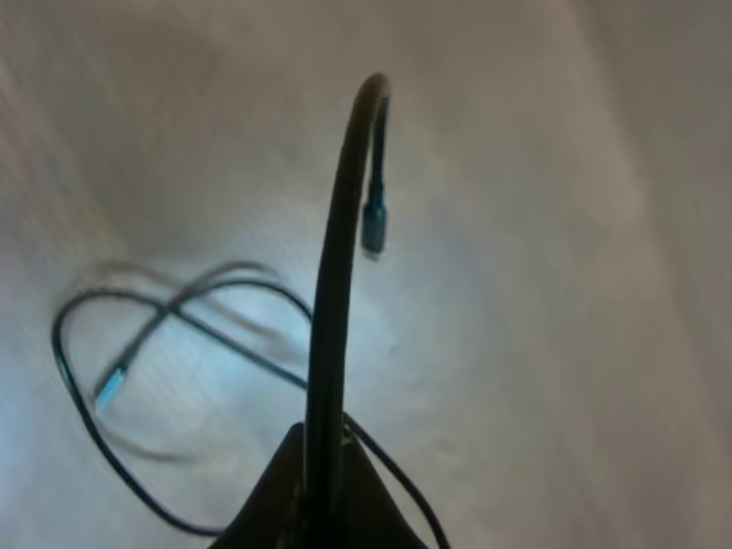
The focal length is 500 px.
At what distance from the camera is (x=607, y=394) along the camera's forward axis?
43.6 centimetres

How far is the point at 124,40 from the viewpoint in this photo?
27.5 cm

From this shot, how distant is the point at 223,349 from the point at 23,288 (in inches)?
4.78

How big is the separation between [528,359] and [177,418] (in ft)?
0.875

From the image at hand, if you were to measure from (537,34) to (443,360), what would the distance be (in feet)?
0.819

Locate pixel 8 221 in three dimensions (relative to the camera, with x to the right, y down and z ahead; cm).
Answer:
(-20.2, -3.0, 26.4)

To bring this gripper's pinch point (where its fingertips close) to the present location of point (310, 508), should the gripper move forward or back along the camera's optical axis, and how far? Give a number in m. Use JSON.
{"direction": "back", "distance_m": 0.027}

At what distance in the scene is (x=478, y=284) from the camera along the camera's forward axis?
37.8cm

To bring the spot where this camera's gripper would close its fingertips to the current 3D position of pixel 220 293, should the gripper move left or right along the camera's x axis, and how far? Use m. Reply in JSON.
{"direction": "left", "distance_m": 0.085}

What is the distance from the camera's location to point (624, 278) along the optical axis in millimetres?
427

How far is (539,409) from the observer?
1.351ft

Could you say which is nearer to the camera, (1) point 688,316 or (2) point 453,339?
(2) point 453,339

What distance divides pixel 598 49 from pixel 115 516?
479 millimetres

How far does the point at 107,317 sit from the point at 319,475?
0.263m

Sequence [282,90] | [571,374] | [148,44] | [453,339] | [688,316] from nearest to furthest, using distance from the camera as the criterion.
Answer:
[148,44] → [282,90] → [453,339] → [571,374] → [688,316]

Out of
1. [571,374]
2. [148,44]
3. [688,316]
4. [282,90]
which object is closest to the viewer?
[148,44]

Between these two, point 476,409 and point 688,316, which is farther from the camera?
point 688,316

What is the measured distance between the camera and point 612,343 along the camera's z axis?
0.431m

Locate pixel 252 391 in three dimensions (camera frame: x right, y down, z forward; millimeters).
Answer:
(-76, 78, 326)

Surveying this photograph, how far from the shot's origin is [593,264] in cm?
41.4

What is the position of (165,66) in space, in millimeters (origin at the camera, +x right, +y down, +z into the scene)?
(-119, -123, 284)

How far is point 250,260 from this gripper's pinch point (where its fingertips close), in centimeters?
23.4

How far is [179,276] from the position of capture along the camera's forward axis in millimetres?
301

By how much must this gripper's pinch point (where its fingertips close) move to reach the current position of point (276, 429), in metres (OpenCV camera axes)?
(-0.053, 0.072, 0.239)

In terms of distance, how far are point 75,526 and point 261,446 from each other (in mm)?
124

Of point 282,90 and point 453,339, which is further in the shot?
point 453,339

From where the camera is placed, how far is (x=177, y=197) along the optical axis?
29.5 cm
